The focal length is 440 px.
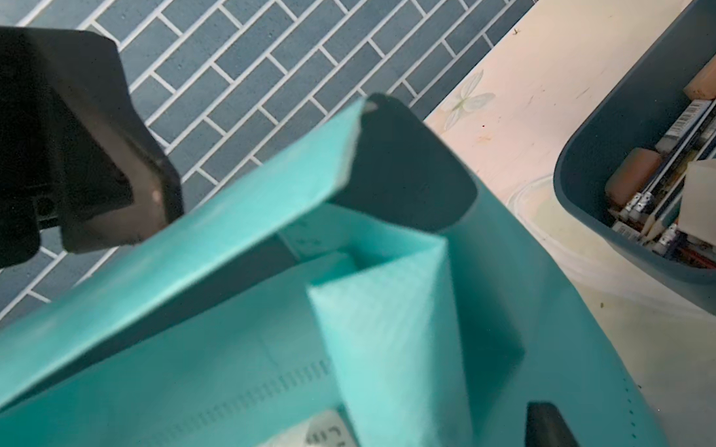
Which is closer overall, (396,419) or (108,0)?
(396,419)

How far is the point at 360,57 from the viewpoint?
0.714m

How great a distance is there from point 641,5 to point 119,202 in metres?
0.523

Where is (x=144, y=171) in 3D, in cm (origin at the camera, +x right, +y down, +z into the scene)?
(-5.4, -1.4, 13.4)

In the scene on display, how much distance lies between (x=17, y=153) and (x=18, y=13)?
24.70 inches

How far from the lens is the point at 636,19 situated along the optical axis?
0.412 m

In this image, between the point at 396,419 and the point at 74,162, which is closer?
the point at 396,419

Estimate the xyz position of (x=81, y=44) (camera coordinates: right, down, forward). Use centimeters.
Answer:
(-7.8, -5.0, 14.7)

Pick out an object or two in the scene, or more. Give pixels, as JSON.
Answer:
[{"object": "dark blue bin", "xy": [712, 280]}]

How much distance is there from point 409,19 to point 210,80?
1.031 feet

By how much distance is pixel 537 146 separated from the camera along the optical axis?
422 millimetres

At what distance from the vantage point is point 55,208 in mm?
155

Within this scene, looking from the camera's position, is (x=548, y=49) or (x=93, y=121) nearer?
(x=93, y=121)

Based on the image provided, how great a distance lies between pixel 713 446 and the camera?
7.40 inches

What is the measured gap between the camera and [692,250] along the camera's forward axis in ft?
0.726

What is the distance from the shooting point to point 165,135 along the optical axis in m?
0.721

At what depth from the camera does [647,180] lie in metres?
0.268
